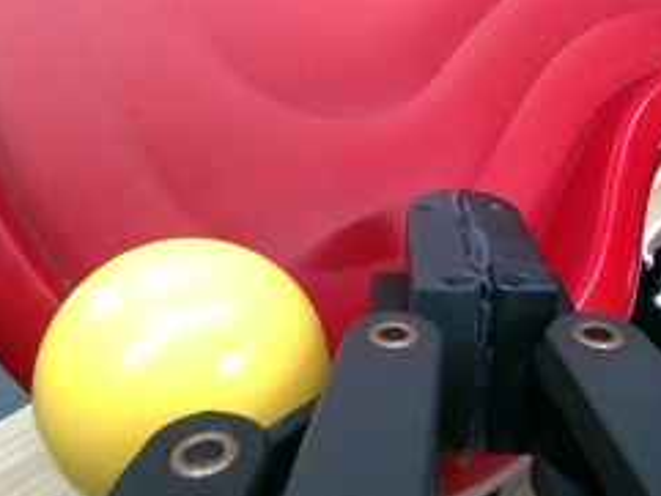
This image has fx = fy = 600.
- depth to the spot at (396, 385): 6.3 centimetres
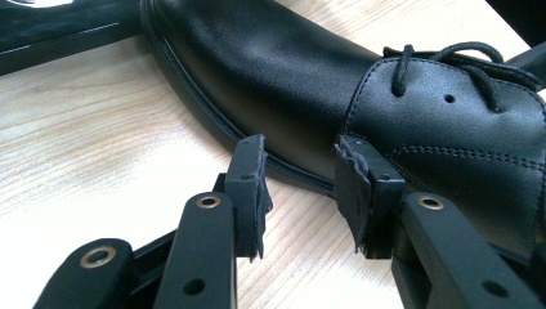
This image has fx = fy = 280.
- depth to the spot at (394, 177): 7.7 centimetres
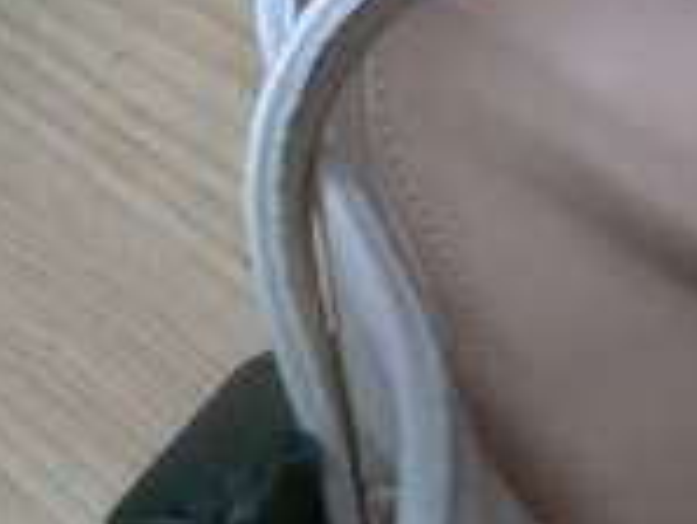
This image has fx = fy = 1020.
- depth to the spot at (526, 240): 11.3 centimetres
